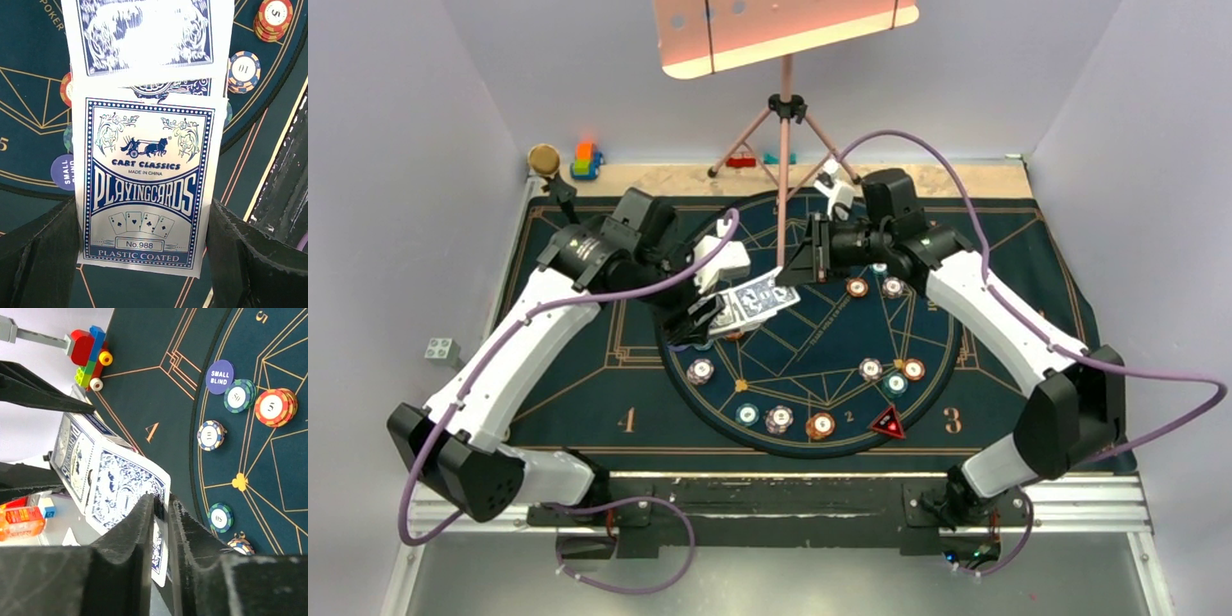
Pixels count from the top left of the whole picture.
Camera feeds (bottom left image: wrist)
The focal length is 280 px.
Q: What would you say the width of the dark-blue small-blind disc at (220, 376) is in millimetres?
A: About 47 mm
